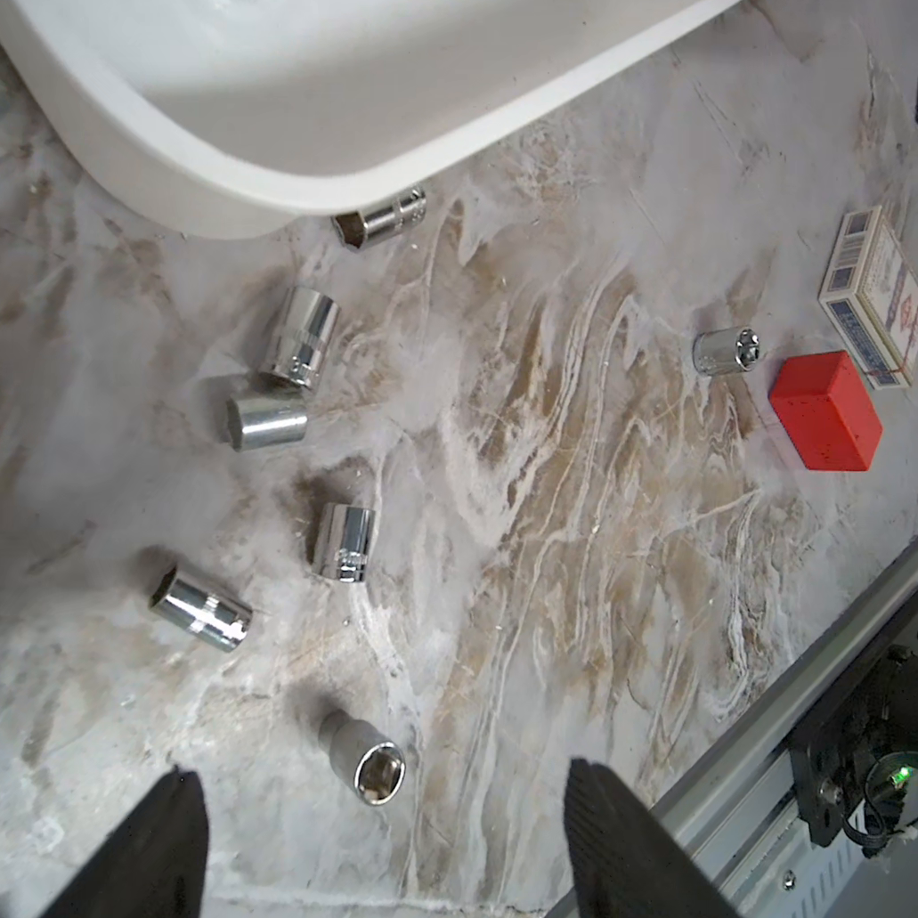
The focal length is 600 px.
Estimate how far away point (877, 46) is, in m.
0.376
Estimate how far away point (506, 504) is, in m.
0.226
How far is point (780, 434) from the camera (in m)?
0.325
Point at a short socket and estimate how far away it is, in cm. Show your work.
Location: (187, 602)
Edge pixels: (159, 586), (246, 634)
Span in the image = √((246 - 159)² + (634 - 586)²) = 99 px
Physical span ≈ 2.6 cm
Depth = focal length · physical span / span in the image = 600 · 2.6 / 99 = 15.8 cm
